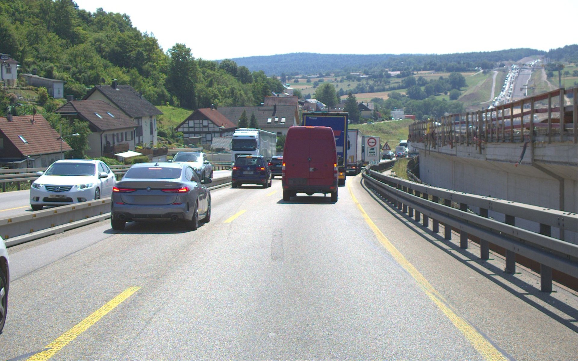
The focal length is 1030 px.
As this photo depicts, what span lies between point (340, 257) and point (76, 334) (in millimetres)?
7702

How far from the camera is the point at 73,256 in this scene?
1589 cm

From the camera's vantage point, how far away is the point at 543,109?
36.9m

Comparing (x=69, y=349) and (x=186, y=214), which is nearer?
(x=69, y=349)

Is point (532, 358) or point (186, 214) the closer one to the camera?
point (532, 358)

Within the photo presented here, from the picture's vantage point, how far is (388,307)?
428 inches

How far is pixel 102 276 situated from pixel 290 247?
5.18m

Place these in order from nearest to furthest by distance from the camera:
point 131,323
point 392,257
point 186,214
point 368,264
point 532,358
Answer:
point 532,358, point 131,323, point 368,264, point 392,257, point 186,214

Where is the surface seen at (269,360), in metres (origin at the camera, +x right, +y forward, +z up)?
(-0.13, 7.83, -1.39)

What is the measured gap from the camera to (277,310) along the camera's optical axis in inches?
413

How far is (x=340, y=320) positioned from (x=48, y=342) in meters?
2.82

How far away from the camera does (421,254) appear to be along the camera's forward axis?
1680cm

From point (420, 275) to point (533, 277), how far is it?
64.1 inches

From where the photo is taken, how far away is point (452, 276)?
13.8m

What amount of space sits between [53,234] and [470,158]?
40.8m

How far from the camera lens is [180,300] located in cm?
1111

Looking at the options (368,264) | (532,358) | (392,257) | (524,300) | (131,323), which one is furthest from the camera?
(392,257)

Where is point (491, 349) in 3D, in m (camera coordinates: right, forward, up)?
(1.67, 8.39, -1.40)

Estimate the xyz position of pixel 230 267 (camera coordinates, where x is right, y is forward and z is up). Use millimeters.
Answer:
(-801, 14509, -1273)

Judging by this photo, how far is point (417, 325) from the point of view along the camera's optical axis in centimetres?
971

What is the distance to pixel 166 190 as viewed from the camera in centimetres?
2056

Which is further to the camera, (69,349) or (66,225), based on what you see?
(66,225)

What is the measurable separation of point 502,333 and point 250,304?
2.77 m
